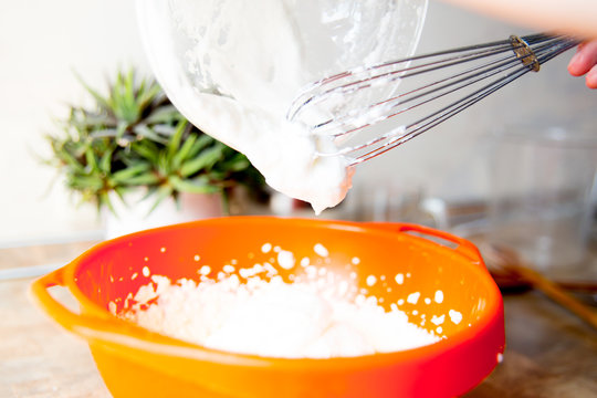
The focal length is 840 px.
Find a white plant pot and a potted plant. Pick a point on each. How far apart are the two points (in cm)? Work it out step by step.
White plant pot: at (159, 215), depth ≈ 66.1 cm
Potted plant: at (146, 158), depth ≈ 65.6 cm
Difference in the image plane ≈ 4.5 cm
Depth difference = 66.1 − 65.6 = 0.5 cm
Total distance = √(difference in the image plane² + depth difference²) = √(4.5² + 0.5²) = 4.5 cm
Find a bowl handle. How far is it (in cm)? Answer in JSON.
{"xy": [103, 324], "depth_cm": 40.5}
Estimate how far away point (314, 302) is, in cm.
57.0
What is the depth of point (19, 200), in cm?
72.7
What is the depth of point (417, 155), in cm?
88.4
